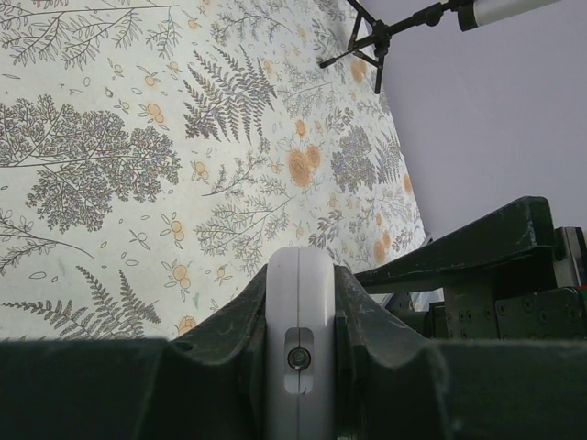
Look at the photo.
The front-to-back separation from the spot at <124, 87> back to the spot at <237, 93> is 0.10 m.
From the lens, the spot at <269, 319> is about 0.09 m away.
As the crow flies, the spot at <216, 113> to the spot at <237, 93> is 0.04 m.
